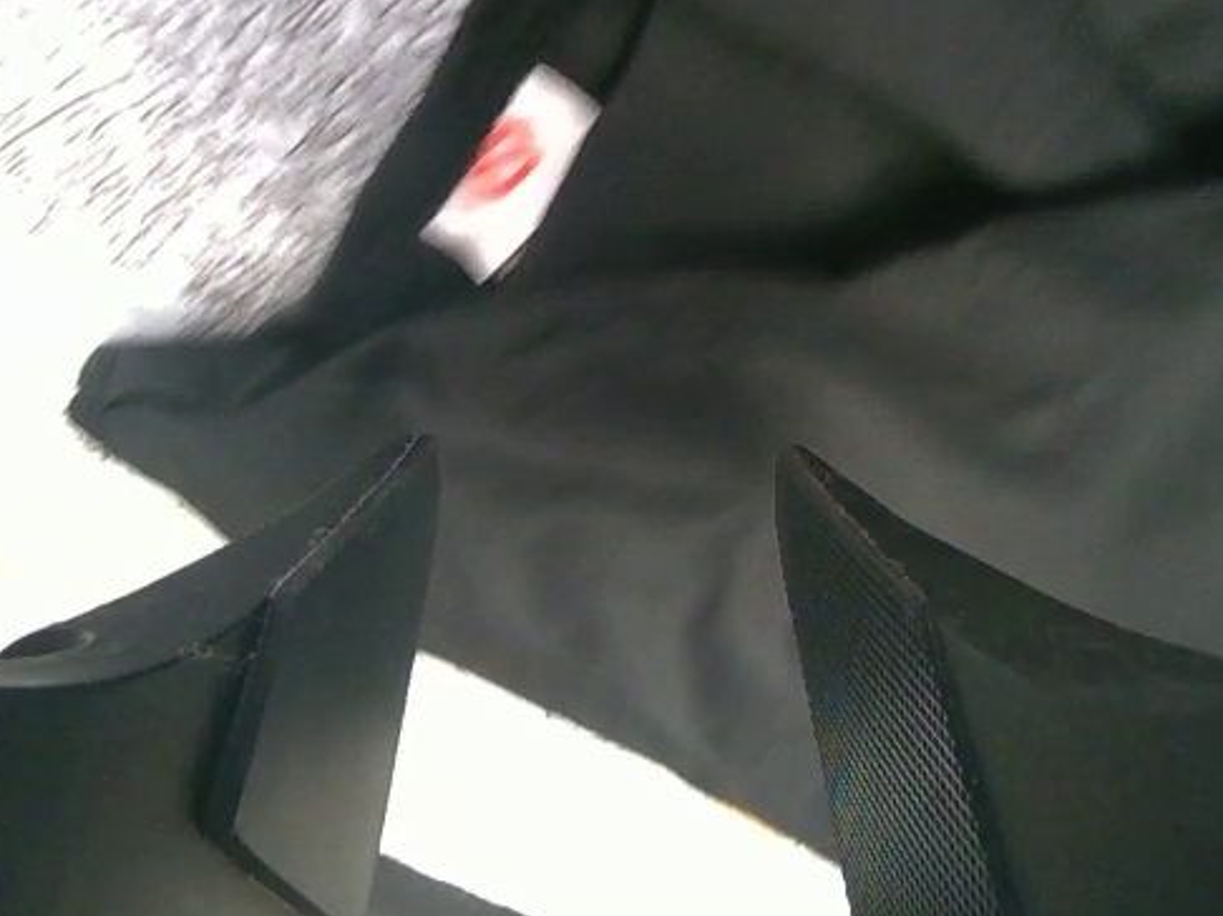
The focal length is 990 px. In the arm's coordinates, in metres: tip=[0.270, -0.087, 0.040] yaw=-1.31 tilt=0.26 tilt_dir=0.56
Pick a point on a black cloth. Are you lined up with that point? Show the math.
Black cloth: at (997, 184)
Going straight down, the gripper lands at: (612, 361)
Offset right in the picture ~ 0.055 m
Offset up in the picture ~ 0.038 m
Picture right, in the arm's axes = (cos(yaw), sin(yaw)) = (cos(-1.31), sin(-1.31)) = (0.258, -0.966)
Picture up, in the arm's axes = (-sin(yaw), cos(yaw)) = (0.966, 0.258)
Move = offset right * picture right + offset up * picture up = 0.055 * (0.258, -0.966) + 0.038 * (0.966, 0.258) = (0.051, -0.043) m
New position = tip + move = (0.270, -0.087) + (0.051, -0.043) = (0.321, -0.130) m
Distance to move = sqrt(0.051**2 + (-0.043)**2) = 0.067 m
Lined up (within 0.02 m)? 0.067 >= 0.02, so no
